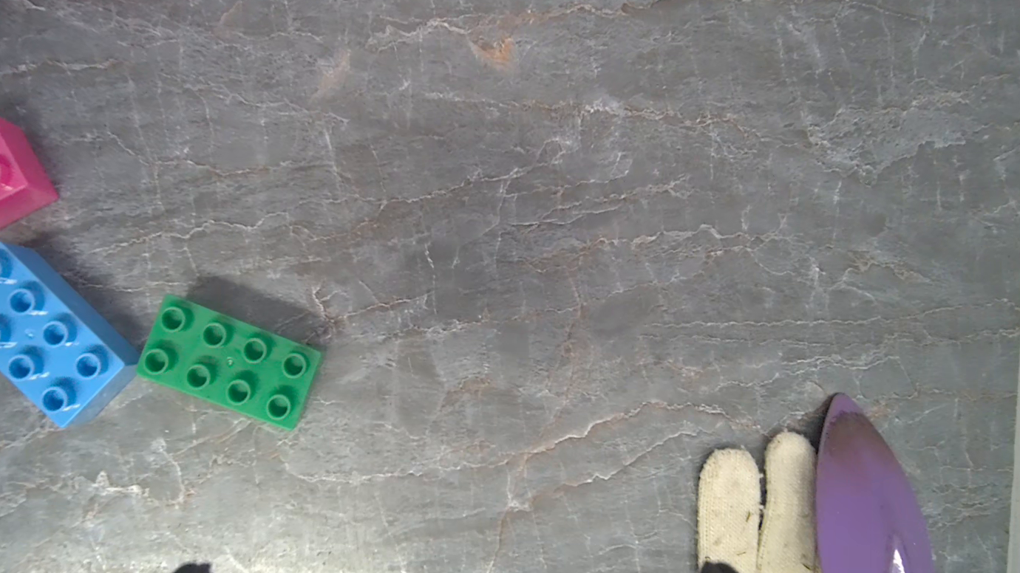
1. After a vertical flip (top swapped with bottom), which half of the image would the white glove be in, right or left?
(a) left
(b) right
b
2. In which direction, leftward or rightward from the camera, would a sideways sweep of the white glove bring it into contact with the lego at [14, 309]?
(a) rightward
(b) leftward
b
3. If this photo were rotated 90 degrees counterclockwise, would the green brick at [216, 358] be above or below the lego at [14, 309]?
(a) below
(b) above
b
